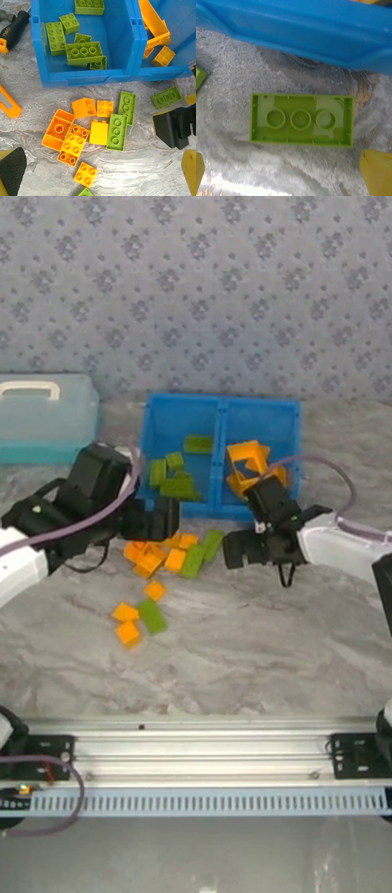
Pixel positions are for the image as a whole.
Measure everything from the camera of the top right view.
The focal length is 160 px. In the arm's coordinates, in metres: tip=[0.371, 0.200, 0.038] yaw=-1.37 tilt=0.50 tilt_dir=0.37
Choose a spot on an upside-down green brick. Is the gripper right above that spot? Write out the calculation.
Upside-down green brick: at (301, 119)
Spot straight below the gripper: (284, 149)
Error right in the image ≈ 0.013 m
Error up in the image ≈ 0.022 m
Image right, in the arm's axes = (cos(yaw), sin(yaw)) = (cos(-1.37), sin(-1.37)) = (0.199, -0.980)
Image up, in the arm's axes = (-sin(yaw), cos(yaw)) = (0.980, 0.199)
Move = error right · image right + error up · image up = 0.013 · (0.199, -0.980) + 0.022 · (0.980, 0.199) = (0.024, -0.008) m
Target = tip + move = (0.371, 0.200) + (0.024, -0.008) = (0.395, 0.192) m
Distance to move = √(0.024² + (-0.008)²) = 0.025 m
Lined up (within 0.02 m)? 0.025 ≥ 0.02, so no
